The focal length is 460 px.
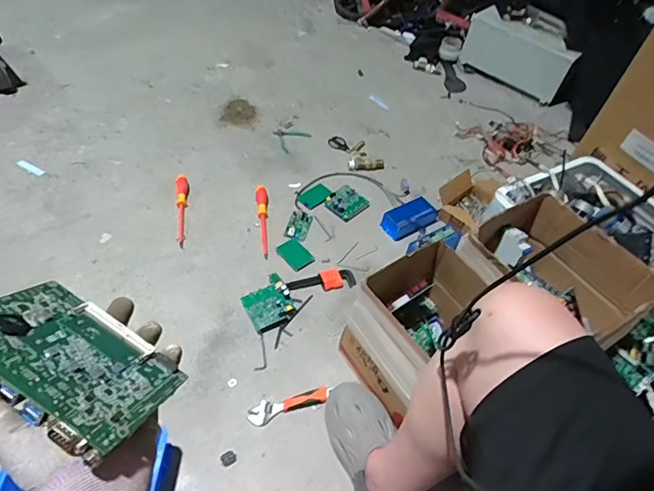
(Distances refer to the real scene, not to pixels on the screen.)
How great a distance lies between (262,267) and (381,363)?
16.91 inches

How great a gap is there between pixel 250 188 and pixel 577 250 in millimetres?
838

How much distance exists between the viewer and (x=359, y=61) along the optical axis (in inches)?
67.09

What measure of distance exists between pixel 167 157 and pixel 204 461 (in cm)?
88.5

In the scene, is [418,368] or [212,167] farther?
[212,167]

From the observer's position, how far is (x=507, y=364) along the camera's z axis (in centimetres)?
50.6

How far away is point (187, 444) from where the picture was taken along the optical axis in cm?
87.5

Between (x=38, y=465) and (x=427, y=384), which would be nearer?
(x=38, y=465)

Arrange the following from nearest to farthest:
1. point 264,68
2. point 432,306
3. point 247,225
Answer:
point 432,306 → point 247,225 → point 264,68

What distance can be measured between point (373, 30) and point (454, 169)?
0.775 m

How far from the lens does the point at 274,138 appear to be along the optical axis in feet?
4.842

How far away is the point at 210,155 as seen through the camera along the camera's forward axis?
54.66 inches

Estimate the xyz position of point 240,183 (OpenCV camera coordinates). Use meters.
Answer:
(-0.251, -0.179, 1.323)

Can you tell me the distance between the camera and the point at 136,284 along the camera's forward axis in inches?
42.48

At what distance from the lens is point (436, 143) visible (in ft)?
4.965

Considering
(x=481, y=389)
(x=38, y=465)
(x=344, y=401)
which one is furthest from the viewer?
(x=344, y=401)

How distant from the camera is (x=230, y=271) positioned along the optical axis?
3.755ft

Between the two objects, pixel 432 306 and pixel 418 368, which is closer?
pixel 418 368

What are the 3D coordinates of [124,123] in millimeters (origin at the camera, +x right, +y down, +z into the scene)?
(-645, -387, 1451)

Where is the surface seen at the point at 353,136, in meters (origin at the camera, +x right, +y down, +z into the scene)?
(0.087, -0.358, 1.498)

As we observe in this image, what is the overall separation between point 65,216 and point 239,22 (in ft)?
3.618

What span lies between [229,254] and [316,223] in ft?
0.828

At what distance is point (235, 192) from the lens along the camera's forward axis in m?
1.295
